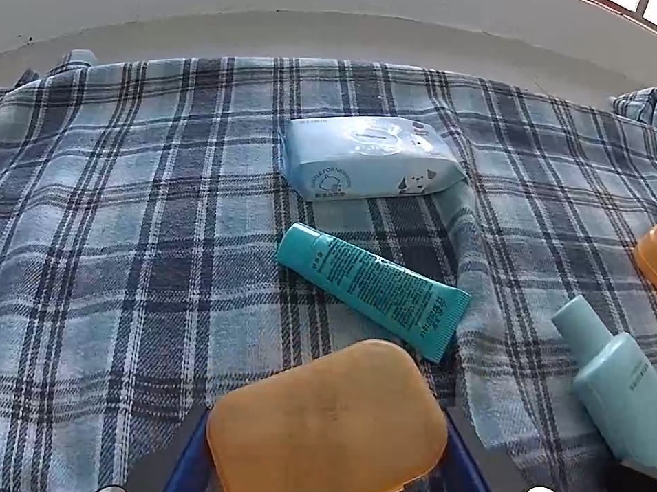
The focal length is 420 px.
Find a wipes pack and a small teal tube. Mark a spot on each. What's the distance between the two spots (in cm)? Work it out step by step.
Wipes pack: pixel (347, 157), depth ≈ 17.2 cm
Small teal tube: pixel (412, 306), depth ≈ 14.4 cm
Gap in the image plane ≈ 6.7 cm
Depth gap = 17.2 - 14.4 = 2.8 cm
Distance = √(gap in the image plane² + depth gap²) = √(6.7² + 2.8²) = 7.3 cm
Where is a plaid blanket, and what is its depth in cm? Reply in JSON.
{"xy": [10, 324], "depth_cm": 13.0}
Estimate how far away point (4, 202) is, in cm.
16.7
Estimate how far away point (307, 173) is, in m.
0.172
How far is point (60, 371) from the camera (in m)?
0.127
